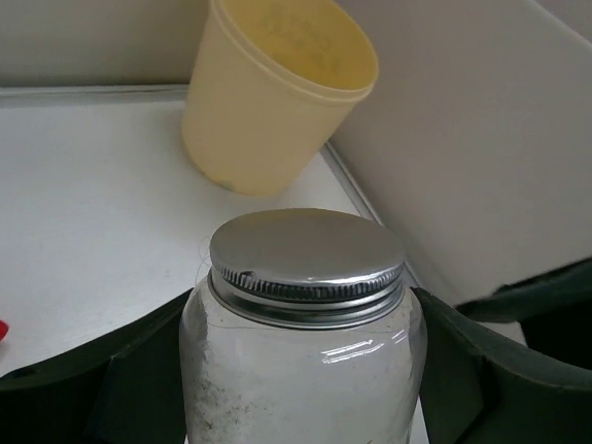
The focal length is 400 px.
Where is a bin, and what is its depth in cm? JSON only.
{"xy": [273, 97], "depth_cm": 47.5}
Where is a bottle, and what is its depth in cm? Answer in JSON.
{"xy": [304, 370], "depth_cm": 9.2}
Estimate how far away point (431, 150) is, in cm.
70.1
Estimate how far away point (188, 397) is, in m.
0.109
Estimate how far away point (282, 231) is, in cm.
11.3
